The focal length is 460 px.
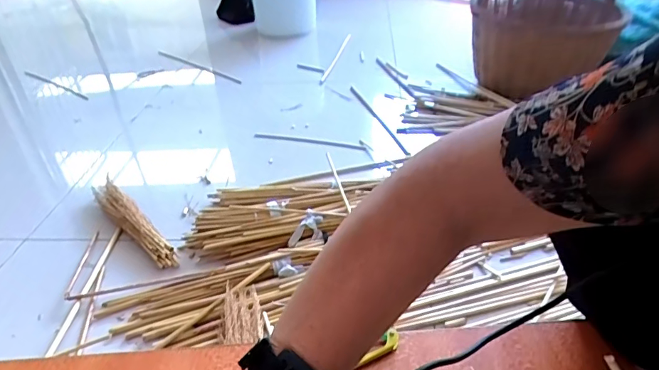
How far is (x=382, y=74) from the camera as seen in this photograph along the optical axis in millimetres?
2105

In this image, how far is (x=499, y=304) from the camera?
2.497ft

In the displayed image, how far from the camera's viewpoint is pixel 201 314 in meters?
0.750

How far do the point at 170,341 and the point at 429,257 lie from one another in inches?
21.57

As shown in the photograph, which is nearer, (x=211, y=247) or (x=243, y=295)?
(x=243, y=295)

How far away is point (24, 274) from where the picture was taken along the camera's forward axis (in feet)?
2.774

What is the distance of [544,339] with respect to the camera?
1.394 feet

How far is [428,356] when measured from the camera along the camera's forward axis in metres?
0.415

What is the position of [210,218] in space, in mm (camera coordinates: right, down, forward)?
(-237, 67, 913)

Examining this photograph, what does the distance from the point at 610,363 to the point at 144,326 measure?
2.111 feet

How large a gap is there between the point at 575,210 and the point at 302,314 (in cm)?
16.8

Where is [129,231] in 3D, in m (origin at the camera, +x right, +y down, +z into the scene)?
(-0.400, 0.093, 0.917)

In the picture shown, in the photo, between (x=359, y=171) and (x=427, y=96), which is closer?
(x=359, y=171)

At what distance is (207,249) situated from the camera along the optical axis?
2.864 ft

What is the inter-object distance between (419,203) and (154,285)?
65.4 centimetres

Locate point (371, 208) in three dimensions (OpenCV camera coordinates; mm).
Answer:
(27, 16, 302)

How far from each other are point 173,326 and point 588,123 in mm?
683

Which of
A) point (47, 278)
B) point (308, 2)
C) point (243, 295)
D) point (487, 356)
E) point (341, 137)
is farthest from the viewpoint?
point (341, 137)

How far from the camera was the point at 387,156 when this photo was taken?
195.4 centimetres

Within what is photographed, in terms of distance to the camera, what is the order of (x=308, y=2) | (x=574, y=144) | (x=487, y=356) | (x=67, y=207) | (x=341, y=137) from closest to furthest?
(x=574, y=144), (x=487, y=356), (x=67, y=207), (x=308, y=2), (x=341, y=137)

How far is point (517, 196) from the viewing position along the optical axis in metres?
0.263

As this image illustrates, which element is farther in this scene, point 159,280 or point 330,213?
point 330,213

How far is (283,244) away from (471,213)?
2.058 feet
